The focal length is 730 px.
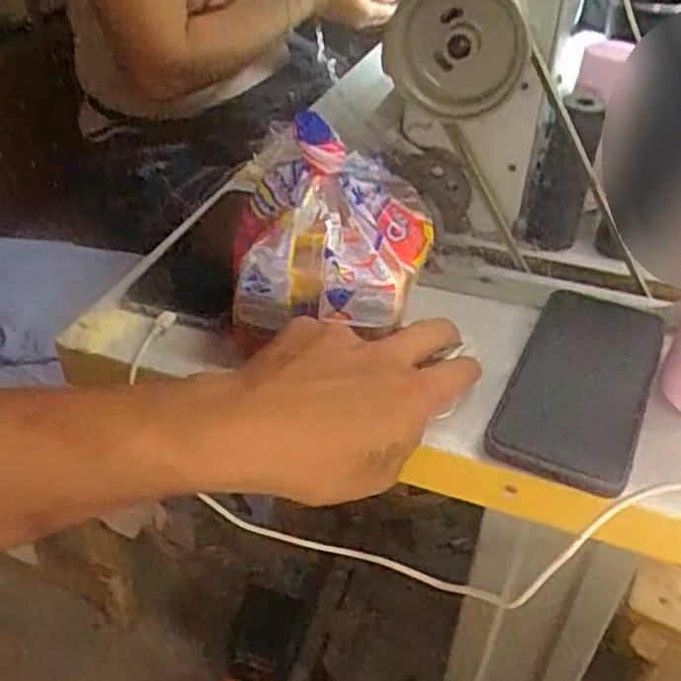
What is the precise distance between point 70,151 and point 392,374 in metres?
0.72

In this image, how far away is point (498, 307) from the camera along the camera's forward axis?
1.672 ft

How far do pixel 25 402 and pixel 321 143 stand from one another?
21.7 cm

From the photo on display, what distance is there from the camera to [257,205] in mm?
459

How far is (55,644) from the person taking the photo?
41.19 inches

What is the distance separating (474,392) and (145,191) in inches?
23.40

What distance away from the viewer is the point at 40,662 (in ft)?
3.39

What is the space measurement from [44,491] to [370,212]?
0.788 feet

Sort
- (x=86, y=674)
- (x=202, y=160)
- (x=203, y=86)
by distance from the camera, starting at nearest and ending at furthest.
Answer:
(x=203, y=86), (x=202, y=160), (x=86, y=674)

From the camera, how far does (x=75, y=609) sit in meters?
1.06

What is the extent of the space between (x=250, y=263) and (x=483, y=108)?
19.9 centimetres

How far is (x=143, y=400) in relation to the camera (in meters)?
0.34

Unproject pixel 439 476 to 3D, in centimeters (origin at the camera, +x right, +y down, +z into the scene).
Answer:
(5.8, 7.9, 42.2)

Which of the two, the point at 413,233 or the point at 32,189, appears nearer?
the point at 413,233

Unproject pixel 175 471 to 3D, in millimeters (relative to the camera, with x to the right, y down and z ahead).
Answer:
(-73, 58, 322)

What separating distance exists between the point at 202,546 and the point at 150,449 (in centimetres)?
90.1

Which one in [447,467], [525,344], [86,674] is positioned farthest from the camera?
[86,674]

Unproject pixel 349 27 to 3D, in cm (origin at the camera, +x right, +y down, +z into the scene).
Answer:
(1.2, -39.4, 91.2)

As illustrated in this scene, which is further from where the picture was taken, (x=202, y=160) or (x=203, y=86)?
(x=202, y=160)

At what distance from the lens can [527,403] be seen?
432 mm

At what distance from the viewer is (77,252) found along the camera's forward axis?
0.87 meters

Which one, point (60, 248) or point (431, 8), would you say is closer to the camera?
point (431, 8)

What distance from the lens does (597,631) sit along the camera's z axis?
0.60 metres
